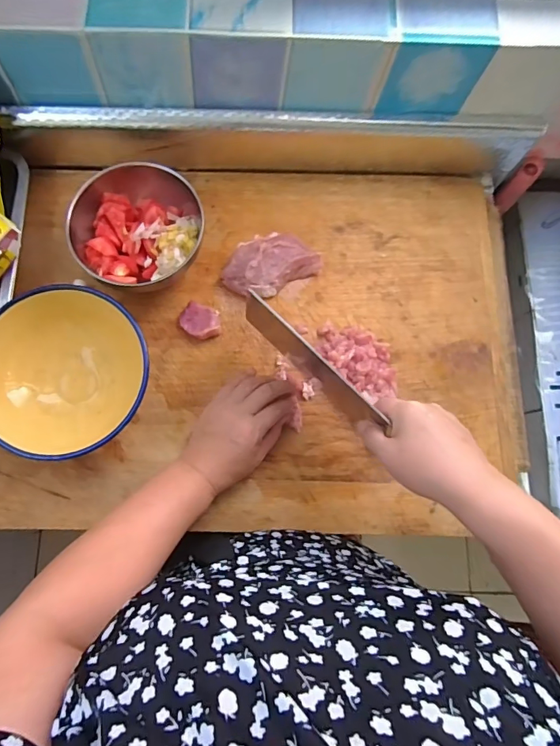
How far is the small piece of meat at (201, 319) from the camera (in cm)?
52.6
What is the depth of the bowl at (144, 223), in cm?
52.7
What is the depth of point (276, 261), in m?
0.511
